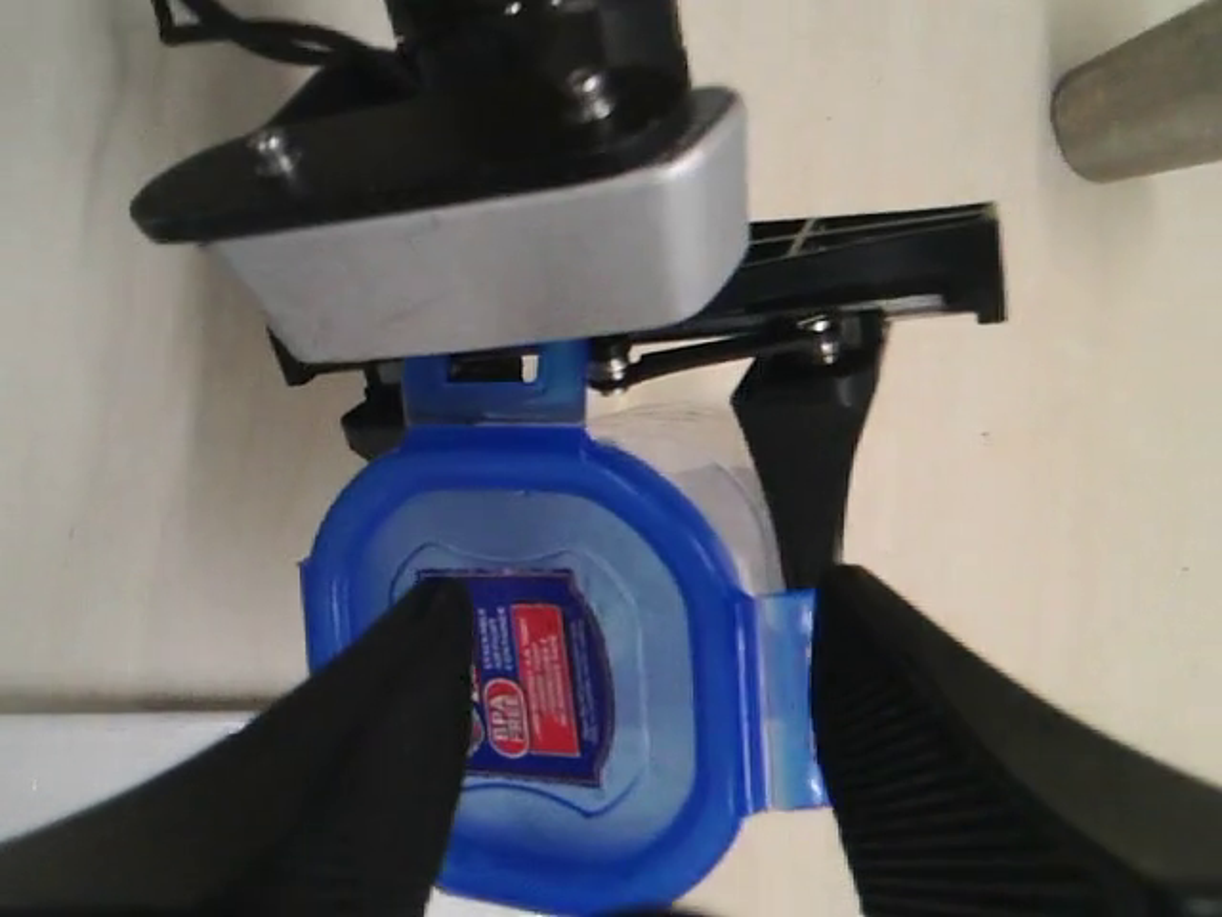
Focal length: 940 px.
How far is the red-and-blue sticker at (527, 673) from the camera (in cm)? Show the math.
True size ≈ 3.6 cm
Edge pixels: (501, 571), (555, 780)
Size in the image = √((555 − 501)² + (780 − 571)²) = 216 px
Distance = focal length × true size ÷ size in the image = 940 × 3.6 ÷ 216 = 15.7 cm
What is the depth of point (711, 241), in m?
0.121
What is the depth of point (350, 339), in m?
0.140
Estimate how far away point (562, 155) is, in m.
0.115
